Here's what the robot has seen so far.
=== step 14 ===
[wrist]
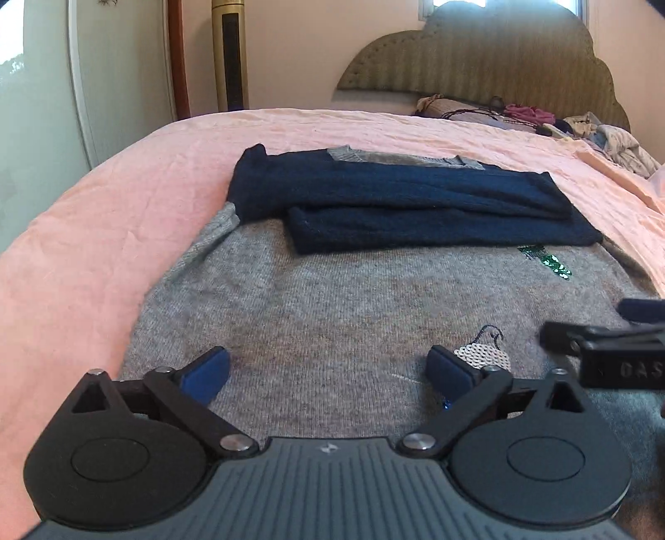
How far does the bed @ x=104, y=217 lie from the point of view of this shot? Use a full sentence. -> The distance from the camera to the bed @ x=104, y=217 comes out to 26 cm.
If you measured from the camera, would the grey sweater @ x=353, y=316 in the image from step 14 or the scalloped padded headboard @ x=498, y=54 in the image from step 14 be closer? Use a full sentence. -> Between the grey sweater @ x=353, y=316 in the image from step 14 and the scalloped padded headboard @ x=498, y=54 in the image from step 14, the one that comes first in depth is the grey sweater.
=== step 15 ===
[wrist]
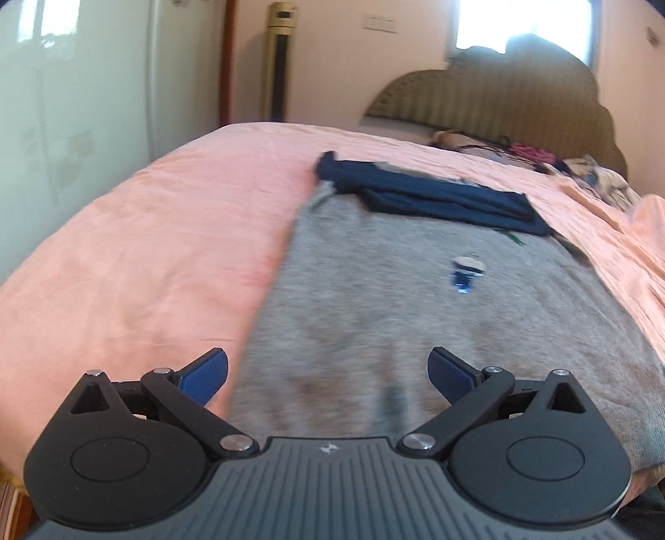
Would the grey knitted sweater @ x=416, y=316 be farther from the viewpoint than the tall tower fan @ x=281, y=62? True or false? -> false
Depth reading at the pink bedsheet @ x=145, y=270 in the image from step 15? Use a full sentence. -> Seen from the camera, the pink bedsheet @ x=145, y=270 in the image from step 15 lies at a depth of 23 cm.
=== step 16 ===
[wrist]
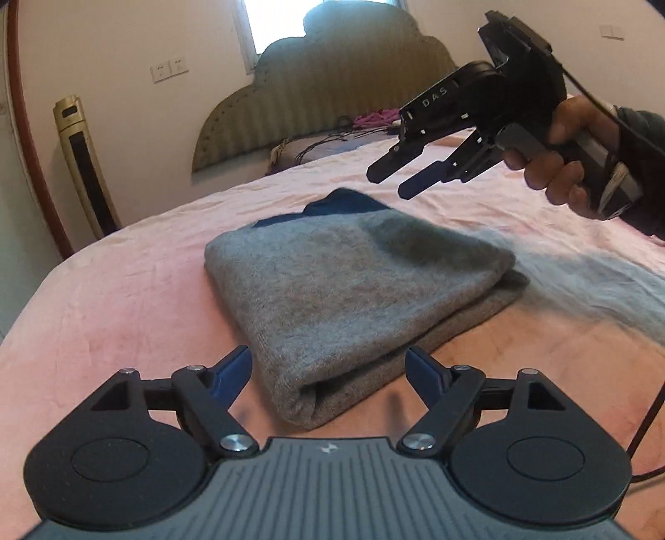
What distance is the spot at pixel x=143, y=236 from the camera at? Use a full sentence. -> From where the picture was taken, the spot at pixel x=143, y=236 is about 51 cm away.
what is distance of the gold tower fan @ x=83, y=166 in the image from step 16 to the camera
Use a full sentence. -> The gold tower fan @ x=83, y=166 in the image from step 16 appears at a camera distance of 86 cm.
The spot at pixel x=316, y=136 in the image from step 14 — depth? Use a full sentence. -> Measured from the camera, the spot at pixel x=316, y=136 in the image from step 14 is 45 cm away.
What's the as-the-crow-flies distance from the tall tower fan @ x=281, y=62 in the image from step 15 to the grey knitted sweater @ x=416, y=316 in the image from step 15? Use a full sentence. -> The direct distance between the tall tower fan @ x=281, y=62 in the image from step 15 and the grey knitted sweater @ x=416, y=316 in the image from step 15 works out to 136 cm.
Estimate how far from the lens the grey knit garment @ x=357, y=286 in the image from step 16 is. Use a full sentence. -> Looking through the camera, the grey knit garment @ x=357, y=286 in the image from step 16 is about 22 cm away.
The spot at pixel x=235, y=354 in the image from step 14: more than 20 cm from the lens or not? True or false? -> false
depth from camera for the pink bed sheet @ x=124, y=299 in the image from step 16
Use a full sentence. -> The pink bed sheet @ x=124, y=299 in the image from step 16 has a depth from the camera of 31 cm.
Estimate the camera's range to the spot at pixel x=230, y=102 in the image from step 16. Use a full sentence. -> The distance between the lens and the spot at pixel x=230, y=102 in the image from step 16 is 122 cm.
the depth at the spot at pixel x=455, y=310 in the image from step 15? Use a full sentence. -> The spot at pixel x=455, y=310 in the image from step 15 lies at roughly 23 cm from the camera.
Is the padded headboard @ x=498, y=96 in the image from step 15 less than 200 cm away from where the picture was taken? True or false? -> true
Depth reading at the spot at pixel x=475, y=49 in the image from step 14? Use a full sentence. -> The distance from the camera to the spot at pixel x=475, y=49 in the image from step 14 is 106 cm.
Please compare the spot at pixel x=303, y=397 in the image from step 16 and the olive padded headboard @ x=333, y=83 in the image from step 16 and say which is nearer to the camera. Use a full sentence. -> Between the olive padded headboard @ x=333, y=83 in the image from step 16 and the spot at pixel x=303, y=397 in the image from step 16, the nearer to the camera turns out to be the spot at pixel x=303, y=397 in the image from step 16.
